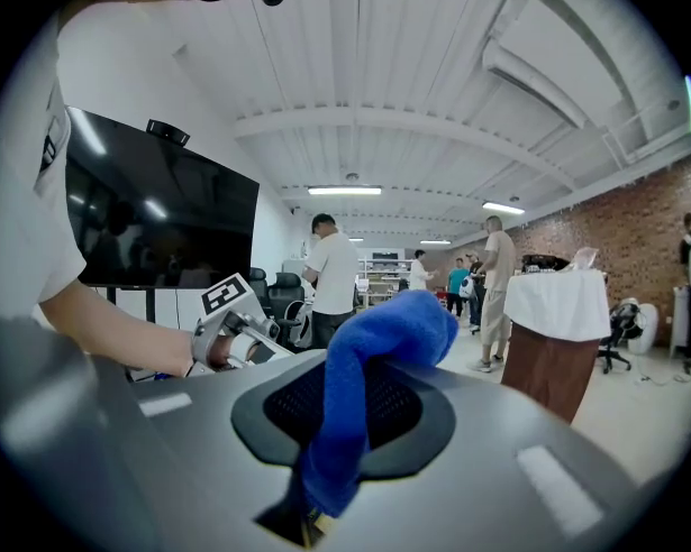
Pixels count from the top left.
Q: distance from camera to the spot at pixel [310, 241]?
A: 478.8 cm
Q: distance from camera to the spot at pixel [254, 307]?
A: 18.3 cm
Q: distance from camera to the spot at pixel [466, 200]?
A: 319.2 cm
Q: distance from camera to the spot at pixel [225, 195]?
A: 80.7 cm
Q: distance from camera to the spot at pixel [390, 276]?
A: 480.8 cm
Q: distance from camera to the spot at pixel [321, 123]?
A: 144.7 cm
